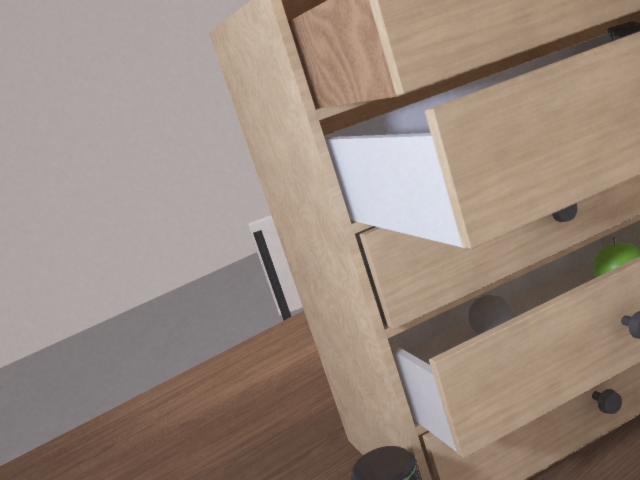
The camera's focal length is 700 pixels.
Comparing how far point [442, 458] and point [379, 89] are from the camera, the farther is point [442, 458].
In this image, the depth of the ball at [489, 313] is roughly 831 mm.
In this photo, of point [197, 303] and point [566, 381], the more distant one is point [197, 303].
